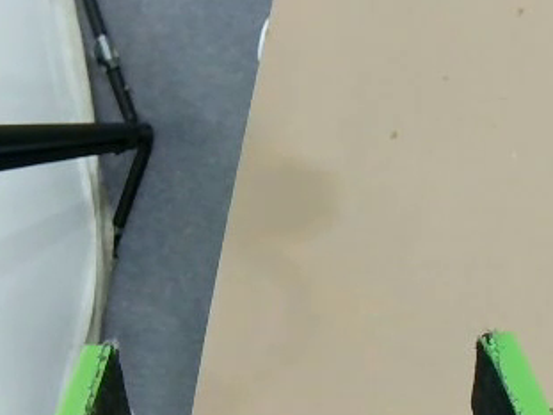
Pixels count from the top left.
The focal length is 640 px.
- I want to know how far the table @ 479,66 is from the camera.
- About 328 millimeters.
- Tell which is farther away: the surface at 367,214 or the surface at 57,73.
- The surface at 57,73.
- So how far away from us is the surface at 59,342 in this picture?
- About 1186 millimeters.
